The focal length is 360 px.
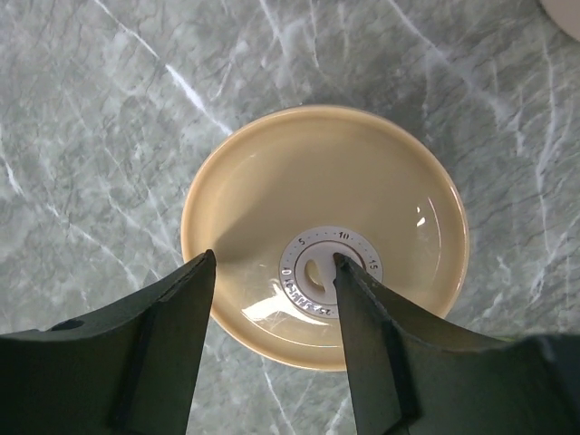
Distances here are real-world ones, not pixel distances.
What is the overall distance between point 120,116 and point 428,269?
0.19 meters

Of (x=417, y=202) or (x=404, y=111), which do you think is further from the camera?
(x=404, y=111)

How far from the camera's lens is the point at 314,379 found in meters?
0.25

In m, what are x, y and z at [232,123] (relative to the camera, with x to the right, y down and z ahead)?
(-0.033, -0.056, 0.205)

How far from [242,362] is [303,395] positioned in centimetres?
5.1

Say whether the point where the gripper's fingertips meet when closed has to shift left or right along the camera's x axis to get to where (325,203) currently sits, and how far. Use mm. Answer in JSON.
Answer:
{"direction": "right", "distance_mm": 20}

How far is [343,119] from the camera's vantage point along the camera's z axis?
125 millimetres

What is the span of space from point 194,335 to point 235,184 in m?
0.06

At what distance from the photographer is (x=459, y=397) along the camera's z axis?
49 mm

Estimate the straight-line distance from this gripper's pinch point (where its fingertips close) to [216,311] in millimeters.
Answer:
37

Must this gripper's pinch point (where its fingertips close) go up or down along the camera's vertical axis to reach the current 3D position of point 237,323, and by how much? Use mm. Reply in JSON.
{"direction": "down", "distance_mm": 29}

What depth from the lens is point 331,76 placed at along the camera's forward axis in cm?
18.9

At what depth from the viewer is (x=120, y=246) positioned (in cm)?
24.4

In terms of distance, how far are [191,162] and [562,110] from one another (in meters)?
0.20

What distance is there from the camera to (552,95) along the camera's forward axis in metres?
0.18

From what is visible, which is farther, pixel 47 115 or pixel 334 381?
pixel 334 381

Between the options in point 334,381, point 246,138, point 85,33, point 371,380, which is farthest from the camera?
point 334,381

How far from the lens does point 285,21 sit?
0.18 m

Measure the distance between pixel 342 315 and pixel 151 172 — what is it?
155 mm

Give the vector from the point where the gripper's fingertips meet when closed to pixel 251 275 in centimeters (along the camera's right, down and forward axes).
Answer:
(-1.0, 0.6, 0.5)

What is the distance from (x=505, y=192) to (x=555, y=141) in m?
0.03

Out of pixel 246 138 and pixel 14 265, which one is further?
pixel 14 265

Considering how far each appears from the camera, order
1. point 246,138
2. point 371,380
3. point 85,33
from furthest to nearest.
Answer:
point 85,33, point 246,138, point 371,380

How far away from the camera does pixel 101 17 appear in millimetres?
198

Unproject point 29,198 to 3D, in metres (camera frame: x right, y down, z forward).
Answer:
(-0.180, -0.014, 0.243)

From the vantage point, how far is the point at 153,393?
85mm

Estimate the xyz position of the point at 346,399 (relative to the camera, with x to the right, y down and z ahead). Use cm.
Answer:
(4.2, 12.9, 25.4)
